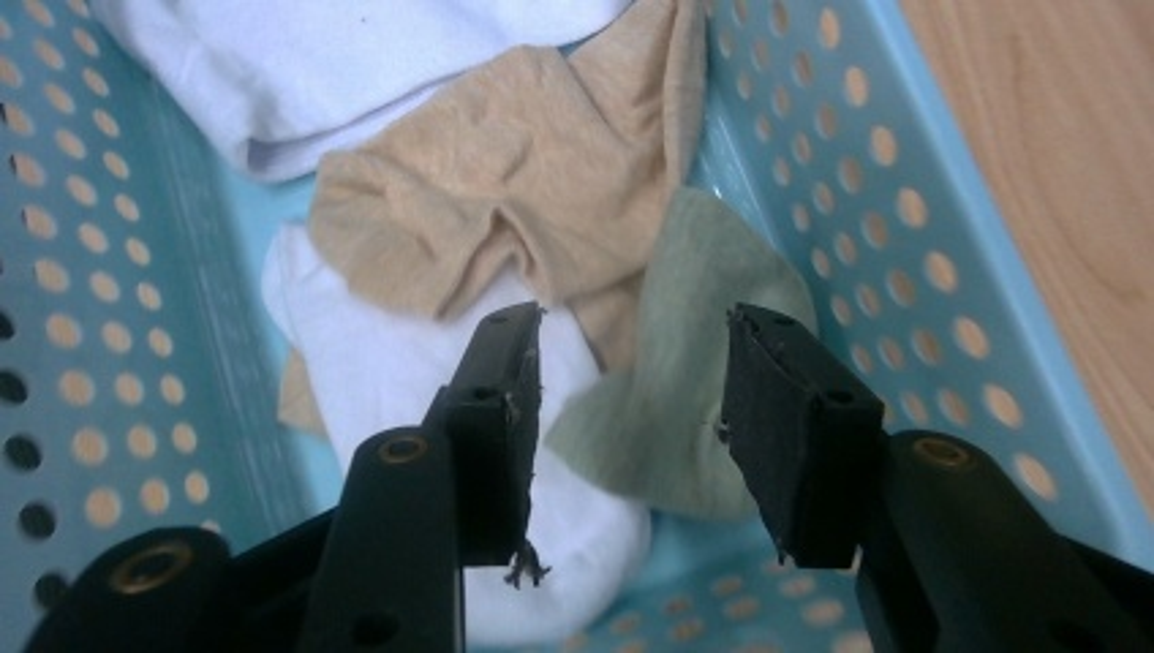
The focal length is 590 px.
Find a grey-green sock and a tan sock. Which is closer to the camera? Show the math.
Grey-green sock: at (679, 368), depth ≈ 14.8 cm
Tan sock: at (504, 175), depth ≈ 18.4 cm
Compare the depths: 14.8 < 18.4
Closer: grey-green sock
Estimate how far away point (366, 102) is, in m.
0.20
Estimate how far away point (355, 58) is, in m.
0.20
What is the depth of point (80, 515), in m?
0.13
